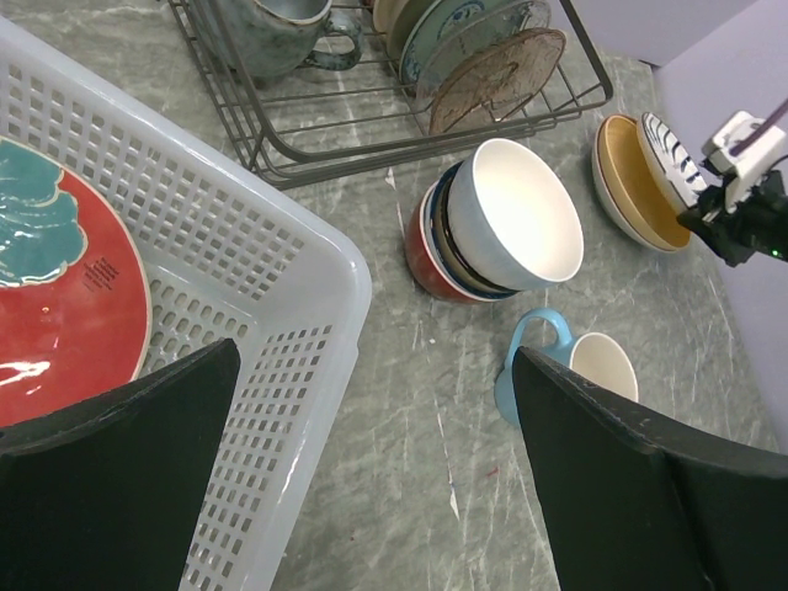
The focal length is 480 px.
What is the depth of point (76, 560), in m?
0.08
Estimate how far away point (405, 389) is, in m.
0.41
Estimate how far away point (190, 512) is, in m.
0.12
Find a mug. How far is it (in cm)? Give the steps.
Pixel: (275, 33)
Opposite edges: (233, 40), (361, 40)
Apparent size = 361 − 233 = 128 px
Real size ≈ 9.7 cm
Distance = focal length × real size ÷ apparent size = 480 × 9.7 ÷ 128 = 36.4 cm
